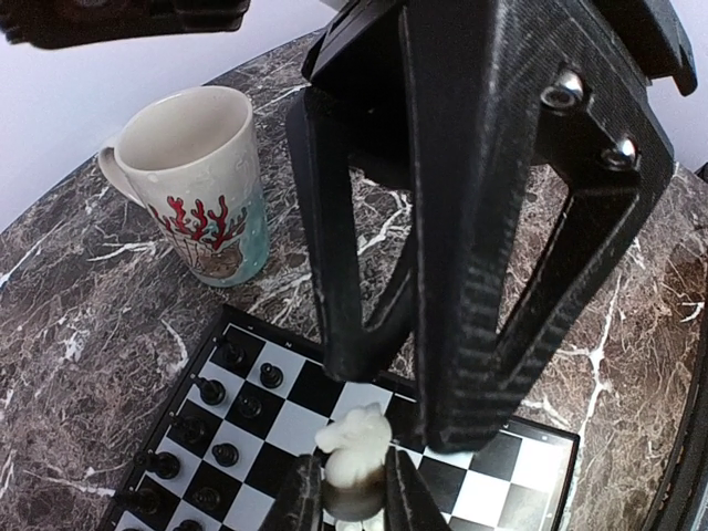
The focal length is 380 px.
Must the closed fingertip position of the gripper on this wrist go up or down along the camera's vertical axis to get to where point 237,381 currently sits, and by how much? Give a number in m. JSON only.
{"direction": "down", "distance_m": 0.024}

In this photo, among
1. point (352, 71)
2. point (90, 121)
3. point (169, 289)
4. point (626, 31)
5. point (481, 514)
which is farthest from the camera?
point (90, 121)

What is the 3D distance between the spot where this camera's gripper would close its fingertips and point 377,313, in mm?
44

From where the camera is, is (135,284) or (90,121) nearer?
(135,284)

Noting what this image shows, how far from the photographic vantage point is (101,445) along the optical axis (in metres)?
0.23

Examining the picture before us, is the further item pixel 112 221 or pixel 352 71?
pixel 112 221

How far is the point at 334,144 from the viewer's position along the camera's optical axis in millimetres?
96

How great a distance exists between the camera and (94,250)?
332mm

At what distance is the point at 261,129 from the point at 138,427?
1.121 ft

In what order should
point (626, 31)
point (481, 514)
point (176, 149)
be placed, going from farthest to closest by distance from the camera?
point (176, 149)
point (481, 514)
point (626, 31)

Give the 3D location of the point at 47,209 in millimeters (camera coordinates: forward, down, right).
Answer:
(368, -71, -368)

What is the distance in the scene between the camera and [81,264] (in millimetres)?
322

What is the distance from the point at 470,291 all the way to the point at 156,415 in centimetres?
27.3

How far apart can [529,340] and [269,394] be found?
0.21 metres

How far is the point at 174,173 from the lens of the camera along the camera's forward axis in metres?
0.19

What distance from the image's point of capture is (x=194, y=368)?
0.821 ft

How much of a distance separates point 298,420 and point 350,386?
4.1cm

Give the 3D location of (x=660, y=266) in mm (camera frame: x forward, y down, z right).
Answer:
(311, -1, 341)

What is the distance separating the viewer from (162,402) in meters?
0.25

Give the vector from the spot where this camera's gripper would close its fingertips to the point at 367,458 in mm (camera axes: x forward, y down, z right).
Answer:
(-11, -9, 3)

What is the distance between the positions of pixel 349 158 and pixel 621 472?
30.4 cm

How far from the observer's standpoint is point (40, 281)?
12.24 inches

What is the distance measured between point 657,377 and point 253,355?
0.34m

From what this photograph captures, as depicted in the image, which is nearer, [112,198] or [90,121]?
[112,198]

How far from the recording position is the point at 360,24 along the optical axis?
7.0 cm

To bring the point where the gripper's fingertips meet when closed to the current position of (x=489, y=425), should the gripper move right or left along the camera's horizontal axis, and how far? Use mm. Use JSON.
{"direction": "right", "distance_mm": 24}

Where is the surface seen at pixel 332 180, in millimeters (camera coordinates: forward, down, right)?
(96, -22, -3)
